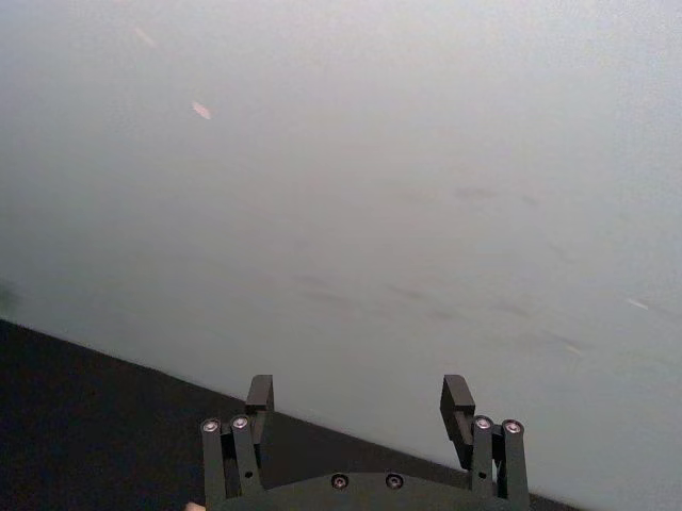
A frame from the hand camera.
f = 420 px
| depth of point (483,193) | 36.9 cm. |
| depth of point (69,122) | 57.3 cm. |
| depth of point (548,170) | 34.4 cm. |
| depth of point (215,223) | 50.5 cm. |
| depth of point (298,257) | 46.7 cm. |
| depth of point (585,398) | 37.2 cm. |
